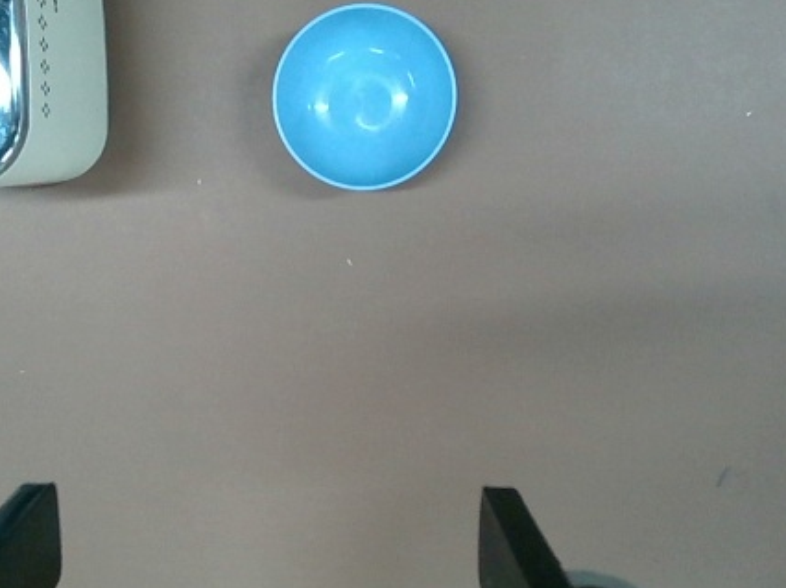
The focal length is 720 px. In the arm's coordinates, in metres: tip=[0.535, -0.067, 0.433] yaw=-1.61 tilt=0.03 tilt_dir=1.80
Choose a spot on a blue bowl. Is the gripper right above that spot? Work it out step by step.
Blue bowl: at (364, 91)
Spot straight below the gripper: (319, 284)
Offset right in the picture ≈ 0.037 m
Offset up in the picture ≈ 0.155 m
Picture right, in the arm's axes = (cos(yaw), sin(yaw)) = (cos(-1.61), sin(-1.61)) = (-0.039, -0.999)
Picture up, in the arm's axes = (-sin(yaw), cos(yaw)) = (0.999, -0.039)
Move = offset right × picture right + offset up × picture up = 0.037 × (-0.039, -0.999) + 0.155 × (0.999, -0.039) = (0.153, -0.043) m
Target = tip + move = (0.535, -0.067) + (0.153, -0.043) = (0.688, -0.110) m
Distance to move = √(0.153² + (-0.043)²) = 0.159 m
Lined up (within 0.02 m)? 0.159 ≥ 0.02, so no
